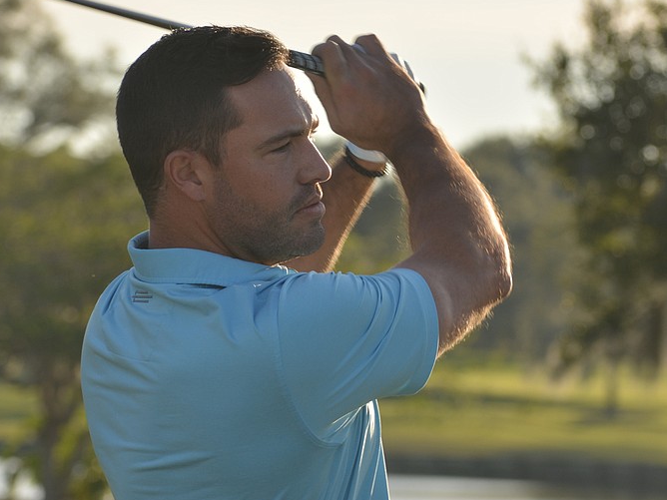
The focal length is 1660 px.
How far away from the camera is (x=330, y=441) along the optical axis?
1741 mm

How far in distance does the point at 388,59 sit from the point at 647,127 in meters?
8.13

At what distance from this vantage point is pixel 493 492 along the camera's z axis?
33.2m

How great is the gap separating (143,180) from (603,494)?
33350 mm

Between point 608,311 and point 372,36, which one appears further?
point 608,311

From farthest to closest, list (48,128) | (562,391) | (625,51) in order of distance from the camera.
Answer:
(48,128) → (562,391) → (625,51)

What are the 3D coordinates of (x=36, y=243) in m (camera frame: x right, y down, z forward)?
(-2.90, -0.07, 16.13)

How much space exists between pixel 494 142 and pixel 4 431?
29.3m

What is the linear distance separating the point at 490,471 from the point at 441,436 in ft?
21.1

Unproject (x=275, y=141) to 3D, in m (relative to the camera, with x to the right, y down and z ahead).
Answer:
(-0.06, -0.12, 1.77)

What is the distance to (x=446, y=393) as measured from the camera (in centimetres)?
1712

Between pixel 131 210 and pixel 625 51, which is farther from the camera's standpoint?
pixel 131 210

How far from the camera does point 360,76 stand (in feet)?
6.29

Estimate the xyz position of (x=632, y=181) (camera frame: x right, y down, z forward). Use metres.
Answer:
(1.79, -0.41, 9.94)

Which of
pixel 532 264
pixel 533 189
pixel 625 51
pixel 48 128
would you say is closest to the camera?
pixel 625 51

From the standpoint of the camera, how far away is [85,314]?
15210 mm

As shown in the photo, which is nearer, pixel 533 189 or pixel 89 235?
pixel 89 235

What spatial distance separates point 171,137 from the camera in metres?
1.80

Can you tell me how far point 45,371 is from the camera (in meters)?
15.3

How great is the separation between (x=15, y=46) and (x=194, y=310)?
109 ft

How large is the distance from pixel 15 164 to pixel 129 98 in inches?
768

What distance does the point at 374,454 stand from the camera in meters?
1.87

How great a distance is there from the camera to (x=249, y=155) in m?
1.77
